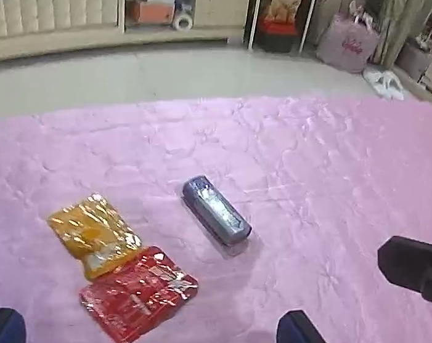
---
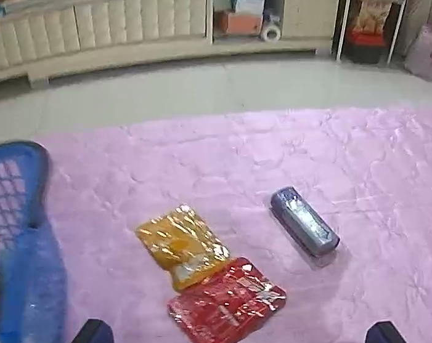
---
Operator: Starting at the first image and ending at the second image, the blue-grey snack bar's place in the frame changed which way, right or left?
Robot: right
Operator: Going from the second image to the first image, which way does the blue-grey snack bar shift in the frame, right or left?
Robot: left
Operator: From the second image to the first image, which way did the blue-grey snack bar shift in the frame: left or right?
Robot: left
